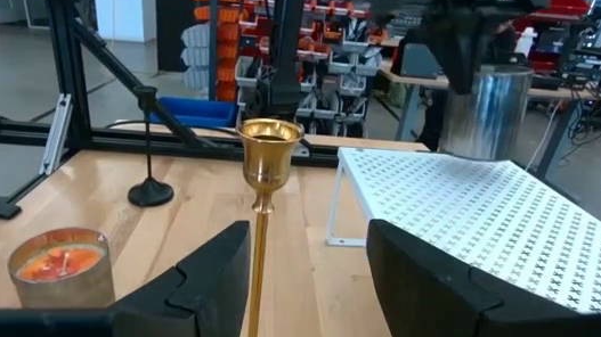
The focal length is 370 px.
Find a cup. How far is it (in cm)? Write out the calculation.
Position in the image: (486, 109)
Endpoints: (477, 158), (492, 65)
Size in pixels = sqrt((492 - 477)^2 + (158 - 65)^2) = 94 px
Real size ≈ 9.3 cm
Depth = focal length * real size / size in pixels = 370 * 9.3 / 94 = 36.6 cm
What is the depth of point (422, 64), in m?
2.12
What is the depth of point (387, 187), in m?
0.37
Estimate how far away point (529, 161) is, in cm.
289.3
